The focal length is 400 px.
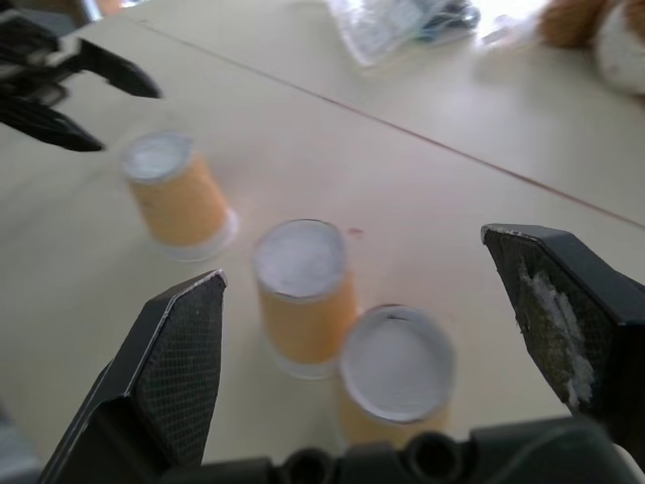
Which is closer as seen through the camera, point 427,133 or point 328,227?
point 328,227

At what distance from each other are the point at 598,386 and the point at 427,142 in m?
0.374

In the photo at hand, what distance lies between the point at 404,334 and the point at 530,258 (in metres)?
0.115

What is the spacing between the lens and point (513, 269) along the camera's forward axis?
87 millimetres

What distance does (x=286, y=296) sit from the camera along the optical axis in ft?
0.651

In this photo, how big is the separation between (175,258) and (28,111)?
0.142 meters

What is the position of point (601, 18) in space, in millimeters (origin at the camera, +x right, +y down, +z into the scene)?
(295, -232, 409)

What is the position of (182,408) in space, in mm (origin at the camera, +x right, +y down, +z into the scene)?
(-24, 30, 70)

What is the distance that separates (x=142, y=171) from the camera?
0.883 ft

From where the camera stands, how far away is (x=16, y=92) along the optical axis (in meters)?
0.268

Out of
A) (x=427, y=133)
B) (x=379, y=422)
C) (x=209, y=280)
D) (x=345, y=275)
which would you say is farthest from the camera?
(x=427, y=133)

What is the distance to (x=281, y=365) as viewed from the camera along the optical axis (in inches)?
10.15

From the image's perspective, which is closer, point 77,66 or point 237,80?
point 77,66

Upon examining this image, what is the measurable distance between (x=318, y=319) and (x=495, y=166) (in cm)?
26.7

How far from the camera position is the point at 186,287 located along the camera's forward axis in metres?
0.083

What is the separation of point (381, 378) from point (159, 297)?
0.123 metres

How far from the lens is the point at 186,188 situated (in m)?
0.281

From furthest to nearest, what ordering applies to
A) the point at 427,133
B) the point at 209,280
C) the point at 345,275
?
1. the point at 427,133
2. the point at 345,275
3. the point at 209,280

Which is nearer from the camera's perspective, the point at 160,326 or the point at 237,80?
the point at 160,326

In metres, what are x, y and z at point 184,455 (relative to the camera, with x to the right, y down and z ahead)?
(-0.023, 0.037, 0.068)

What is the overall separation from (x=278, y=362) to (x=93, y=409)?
0.209 metres

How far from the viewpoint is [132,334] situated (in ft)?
0.231

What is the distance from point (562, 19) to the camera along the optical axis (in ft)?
1.428
